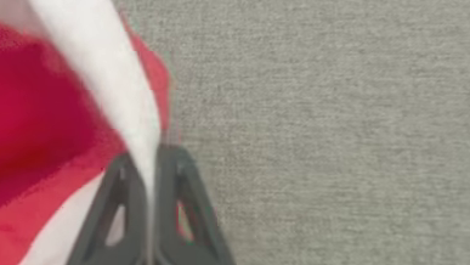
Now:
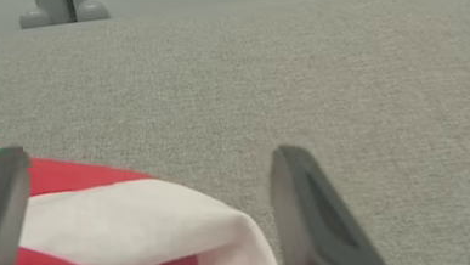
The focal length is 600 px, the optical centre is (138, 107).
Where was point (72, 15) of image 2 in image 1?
out of view
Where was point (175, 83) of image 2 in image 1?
out of view
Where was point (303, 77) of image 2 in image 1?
out of view
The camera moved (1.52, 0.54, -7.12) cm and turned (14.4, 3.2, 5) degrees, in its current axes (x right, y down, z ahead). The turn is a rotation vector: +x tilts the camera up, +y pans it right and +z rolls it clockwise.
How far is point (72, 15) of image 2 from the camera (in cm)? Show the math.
Match in image 1: out of view, so can't triangulate
Depth by eye ≈ 76.6 cm
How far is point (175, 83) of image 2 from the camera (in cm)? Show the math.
Match in image 1: out of view, so can't triangulate
Depth by eye ≈ 31.8 cm
